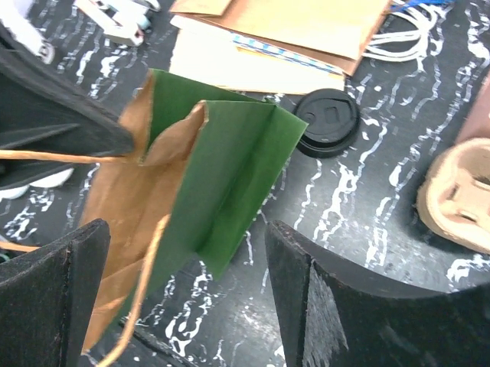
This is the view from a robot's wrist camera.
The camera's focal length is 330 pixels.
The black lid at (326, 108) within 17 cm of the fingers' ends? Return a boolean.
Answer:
false
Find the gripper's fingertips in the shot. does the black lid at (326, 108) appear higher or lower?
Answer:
higher
